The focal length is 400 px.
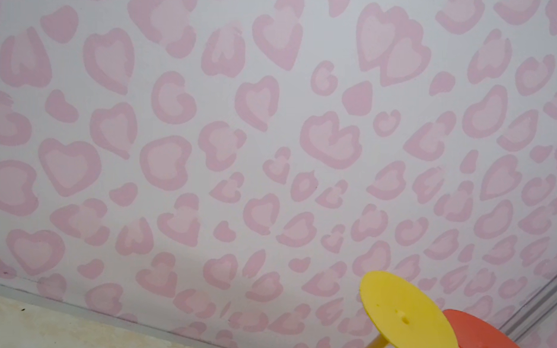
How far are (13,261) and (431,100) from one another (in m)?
0.621

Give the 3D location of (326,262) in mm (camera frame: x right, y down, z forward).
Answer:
(78, 143, 671)

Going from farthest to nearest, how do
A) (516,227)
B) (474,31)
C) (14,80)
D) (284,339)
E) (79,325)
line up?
1. (516,227)
2. (284,339)
3. (474,31)
4. (79,325)
5. (14,80)

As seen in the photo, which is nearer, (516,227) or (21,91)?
(21,91)

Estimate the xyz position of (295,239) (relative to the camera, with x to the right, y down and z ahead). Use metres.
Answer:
(0.024, 0.100, 0.634)

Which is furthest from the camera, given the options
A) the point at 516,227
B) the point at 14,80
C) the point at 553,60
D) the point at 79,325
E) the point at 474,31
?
the point at 516,227

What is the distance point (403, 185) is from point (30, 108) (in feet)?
1.735

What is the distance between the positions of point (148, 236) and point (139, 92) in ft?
0.621

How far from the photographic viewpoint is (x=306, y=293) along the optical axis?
68.3 centimetres

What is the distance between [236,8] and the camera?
0.484 m

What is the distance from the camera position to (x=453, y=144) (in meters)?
0.652

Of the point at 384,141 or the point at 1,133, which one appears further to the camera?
the point at 384,141

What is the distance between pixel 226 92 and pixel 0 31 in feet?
0.817

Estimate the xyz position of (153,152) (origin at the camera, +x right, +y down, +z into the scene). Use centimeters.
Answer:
(-16.3, -2.4, 51.1)

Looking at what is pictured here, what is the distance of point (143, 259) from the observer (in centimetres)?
56.3

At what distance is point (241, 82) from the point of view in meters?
0.516

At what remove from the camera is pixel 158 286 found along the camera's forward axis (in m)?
0.586

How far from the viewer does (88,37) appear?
44.2 centimetres

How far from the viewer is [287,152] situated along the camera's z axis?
1.878ft

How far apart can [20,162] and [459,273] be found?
0.747 meters

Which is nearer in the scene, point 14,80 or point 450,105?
point 14,80

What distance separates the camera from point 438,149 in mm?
648

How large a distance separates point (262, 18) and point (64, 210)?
13.25 inches
